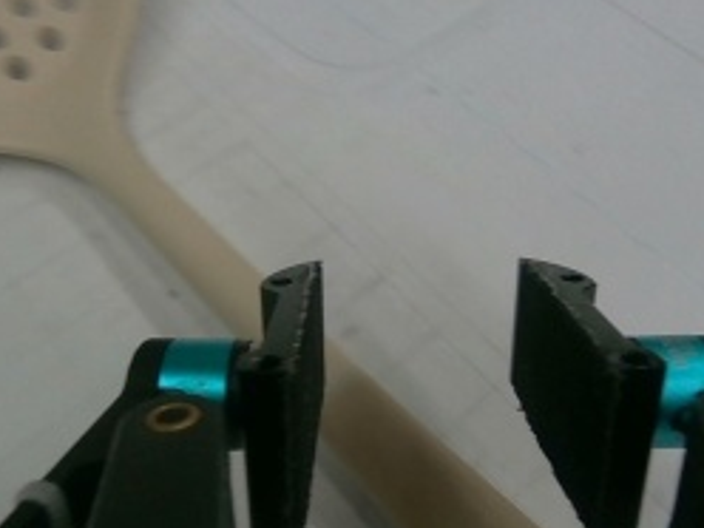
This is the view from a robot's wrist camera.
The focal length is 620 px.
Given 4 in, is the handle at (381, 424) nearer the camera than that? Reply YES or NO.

NO

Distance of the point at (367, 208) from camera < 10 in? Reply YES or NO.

YES

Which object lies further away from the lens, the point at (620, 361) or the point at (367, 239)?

the point at (367, 239)

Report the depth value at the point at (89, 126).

roughly 7 in

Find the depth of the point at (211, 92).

roughly 8 in

